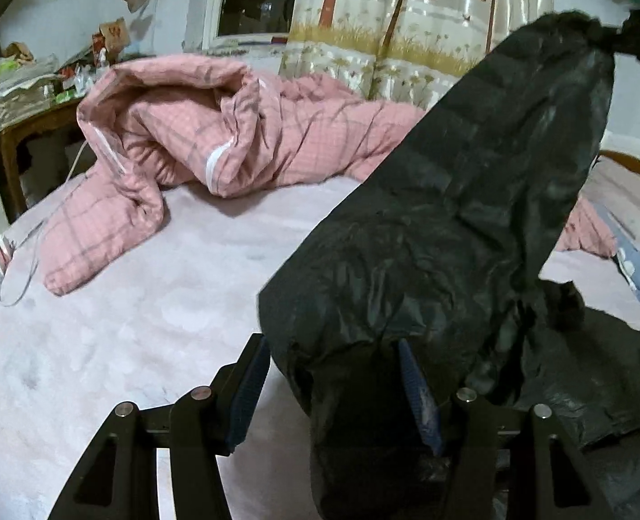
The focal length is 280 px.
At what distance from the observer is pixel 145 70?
0.828 ft

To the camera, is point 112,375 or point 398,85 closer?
point 112,375

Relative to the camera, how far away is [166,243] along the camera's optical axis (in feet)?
1.066

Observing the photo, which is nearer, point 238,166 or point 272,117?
point 238,166

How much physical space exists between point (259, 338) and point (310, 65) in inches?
44.13

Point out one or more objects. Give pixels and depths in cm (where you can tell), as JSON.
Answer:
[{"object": "crumpled pink checked quilt", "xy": [188, 148], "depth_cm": 32.2}, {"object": "large black puffer jacket", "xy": [468, 220]}, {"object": "pale pink bed sheet", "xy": [130, 328], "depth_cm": 21.6}]

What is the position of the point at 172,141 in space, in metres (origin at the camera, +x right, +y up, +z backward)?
(-0.208, 0.167, -0.324)

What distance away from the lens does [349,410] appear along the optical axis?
103 millimetres

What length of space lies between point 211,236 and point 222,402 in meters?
0.312

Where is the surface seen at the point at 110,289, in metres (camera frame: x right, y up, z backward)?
(-0.236, -0.031, -0.245)

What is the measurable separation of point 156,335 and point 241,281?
0.360 feet

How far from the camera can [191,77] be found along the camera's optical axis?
0.943 feet

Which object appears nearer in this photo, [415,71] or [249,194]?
[249,194]

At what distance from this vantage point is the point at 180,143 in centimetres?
32.3

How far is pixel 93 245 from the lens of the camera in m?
0.260

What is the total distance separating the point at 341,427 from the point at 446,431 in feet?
0.175

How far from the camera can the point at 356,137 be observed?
20.53 inches

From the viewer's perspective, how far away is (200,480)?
4.1cm
